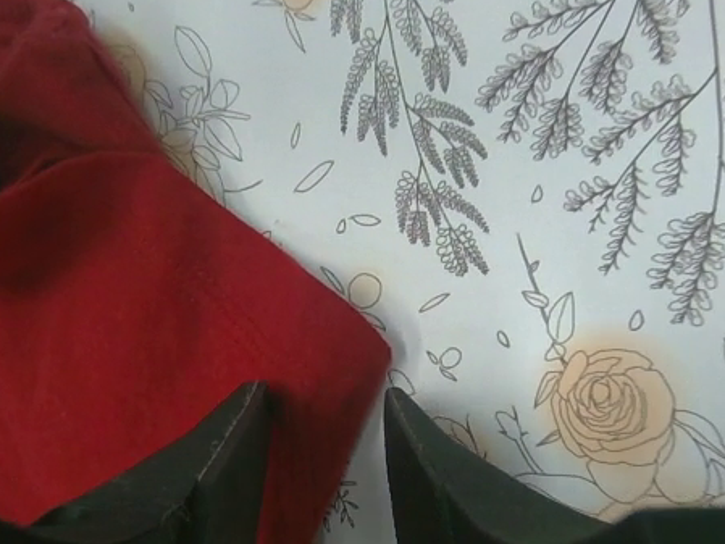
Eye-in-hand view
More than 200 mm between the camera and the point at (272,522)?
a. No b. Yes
a

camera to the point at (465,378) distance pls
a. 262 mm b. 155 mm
b

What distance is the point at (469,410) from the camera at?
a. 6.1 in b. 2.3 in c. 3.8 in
a

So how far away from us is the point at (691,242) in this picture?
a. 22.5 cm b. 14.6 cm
b

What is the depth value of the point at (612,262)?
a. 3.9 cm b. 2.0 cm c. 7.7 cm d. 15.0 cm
d

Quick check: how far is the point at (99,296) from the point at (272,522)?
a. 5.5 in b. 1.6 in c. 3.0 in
c

